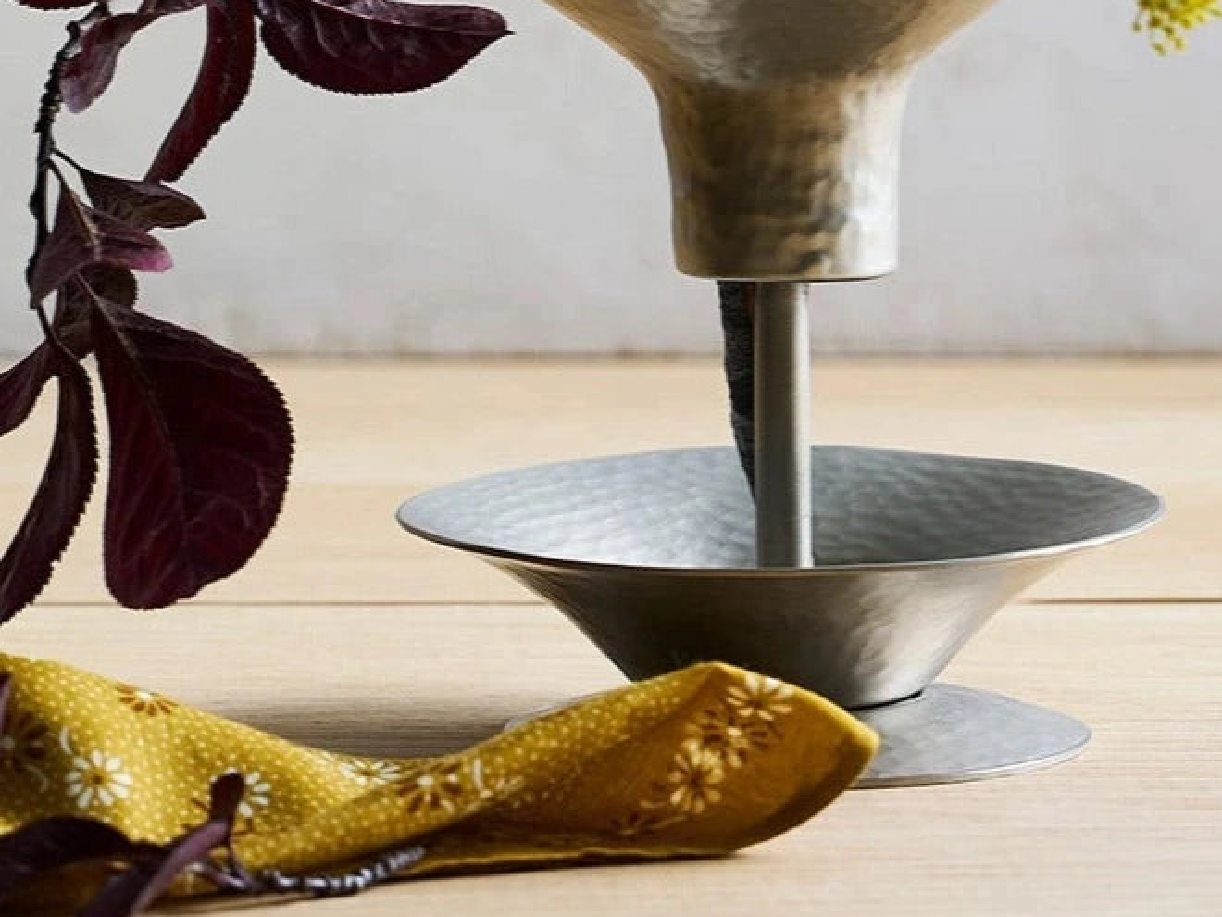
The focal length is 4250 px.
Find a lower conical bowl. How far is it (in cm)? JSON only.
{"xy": [780, 621], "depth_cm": 80.5}
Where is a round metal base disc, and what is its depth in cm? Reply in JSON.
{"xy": [963, 736], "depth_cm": 85.5}
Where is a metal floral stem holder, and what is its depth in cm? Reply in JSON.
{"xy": [795, 226], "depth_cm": 81.7}
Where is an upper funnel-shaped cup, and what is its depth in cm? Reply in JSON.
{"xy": [785, 82], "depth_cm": 80.8}
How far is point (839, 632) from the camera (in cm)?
81.1
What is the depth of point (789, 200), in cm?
81.7
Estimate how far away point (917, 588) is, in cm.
80.5
